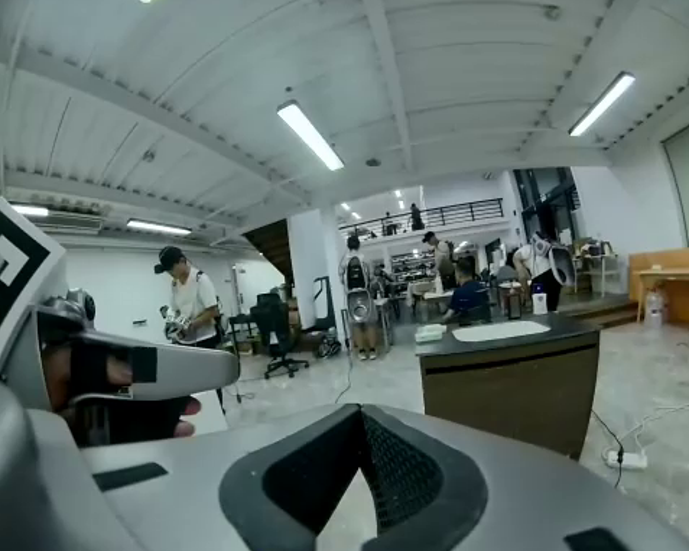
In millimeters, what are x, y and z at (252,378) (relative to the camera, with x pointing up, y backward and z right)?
(-1425, -2801, -1335)

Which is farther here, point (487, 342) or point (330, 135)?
point (330, 135)

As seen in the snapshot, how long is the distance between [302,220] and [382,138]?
2337 mm

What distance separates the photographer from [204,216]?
368.5cm

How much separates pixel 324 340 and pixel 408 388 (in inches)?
72.74

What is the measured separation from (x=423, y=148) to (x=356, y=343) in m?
2.982

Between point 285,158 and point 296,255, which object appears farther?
point 296,255

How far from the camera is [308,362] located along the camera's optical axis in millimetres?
3219

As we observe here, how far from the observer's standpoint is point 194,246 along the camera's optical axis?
4709 millimetres

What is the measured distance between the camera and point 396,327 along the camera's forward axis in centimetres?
351.9

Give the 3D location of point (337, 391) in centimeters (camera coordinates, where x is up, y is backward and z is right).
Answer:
(-120.3, -210.0, -8.9)

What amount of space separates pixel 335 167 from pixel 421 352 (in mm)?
2473

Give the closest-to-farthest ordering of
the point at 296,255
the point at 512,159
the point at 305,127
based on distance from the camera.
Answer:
1. the point at 305,127
2. the point at 512,159
3. the point at 296,255

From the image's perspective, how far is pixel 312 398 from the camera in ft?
6.594

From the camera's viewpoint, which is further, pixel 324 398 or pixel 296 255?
pixel 296 255

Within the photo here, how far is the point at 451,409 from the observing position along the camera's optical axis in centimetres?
72.8

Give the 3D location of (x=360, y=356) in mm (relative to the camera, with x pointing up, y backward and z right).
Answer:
(-1170, -3026, 223)

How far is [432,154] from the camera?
2.952 m

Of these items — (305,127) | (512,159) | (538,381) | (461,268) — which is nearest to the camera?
(538,381)

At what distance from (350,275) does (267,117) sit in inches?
81.00

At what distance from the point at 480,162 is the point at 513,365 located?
3425 millimetres

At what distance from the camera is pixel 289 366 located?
282.9 cm

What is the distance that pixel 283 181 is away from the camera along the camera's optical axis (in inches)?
117.38
